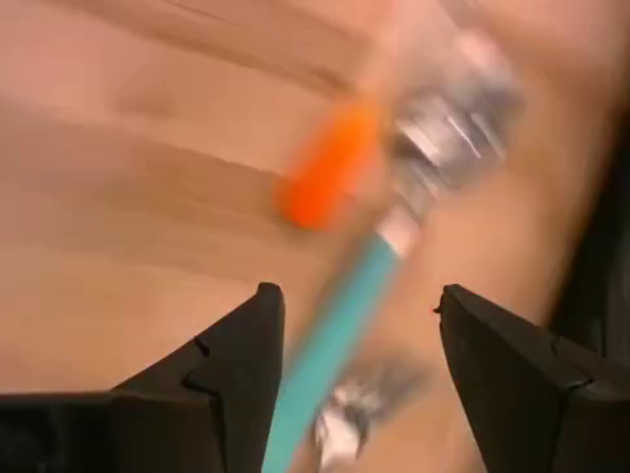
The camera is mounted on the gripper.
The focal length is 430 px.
> Estimate the real-world distance between the teal-handled utensil at <335, 327> and point <617, 298>. Give it in m.
0.180
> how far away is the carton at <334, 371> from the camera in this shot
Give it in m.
Carton not found
> Estimate depth: point <46, 262>. Give it in m.
0.166
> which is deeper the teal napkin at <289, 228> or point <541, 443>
Not in frame
> Need depth of point <545, 72> from the camera. Give it in m.
0.222
